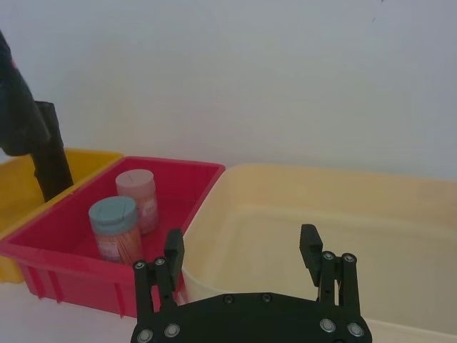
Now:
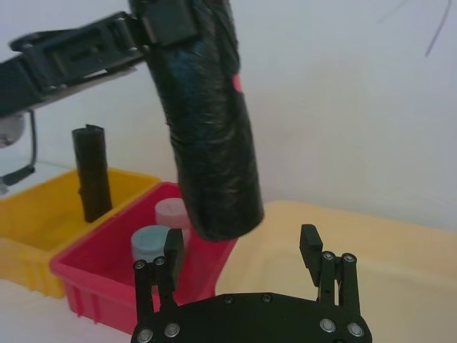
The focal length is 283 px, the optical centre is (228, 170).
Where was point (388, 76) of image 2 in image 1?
[346, 27]
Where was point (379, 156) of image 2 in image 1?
[342, 112]
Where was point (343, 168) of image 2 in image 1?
[309, 127]
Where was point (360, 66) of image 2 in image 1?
[318, 19]
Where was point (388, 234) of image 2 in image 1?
[354, 187]
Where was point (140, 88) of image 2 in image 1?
[91, 60]
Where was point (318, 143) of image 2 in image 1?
[281, 103]
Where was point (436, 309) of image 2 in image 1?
[400, 252]
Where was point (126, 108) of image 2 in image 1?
[79, 83]
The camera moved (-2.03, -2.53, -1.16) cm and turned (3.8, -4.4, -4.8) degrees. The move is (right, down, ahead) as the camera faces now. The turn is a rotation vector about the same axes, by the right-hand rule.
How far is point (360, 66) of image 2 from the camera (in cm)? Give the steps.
Match in image 1: (318, 19)
Lens distortion: small
Without the rotation = (318, 19) rotated by (-3.8, 4.4, 4.8) degrees = (351, 47)
Parallax in y = 47 − 66 = -19 px
Pixels from centre = 47 − 170 = -123 px
Depth = (focal length × move down − pixels from centre × move ahead) / parallax = (283 × (-2.53) − (-123) × (-1.16)) / (-19) = (-715.99 − 142.68) / (-19) = -858.67 / (-19) = 45.2 cm
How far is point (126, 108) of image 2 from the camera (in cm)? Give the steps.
Match in image 1: (79, 83)
Lens distortion: small
Without the rotation = (79, 83) rotated by (-3.8, 4.4, 4.8) degrees = (115, 95)
Parallax in y = 95 − 108 = -13 px
Pixels from centre = 95 − 170 = -75 px
Depth = (focal length × move down − pixels from centre × move ahead) / parallax = (283 × (-2.53) − (-75) × (-1.16)) / (-13) = (-715.99 − 87) / (-13) = -802.99 / (-13) = 61.8 cm
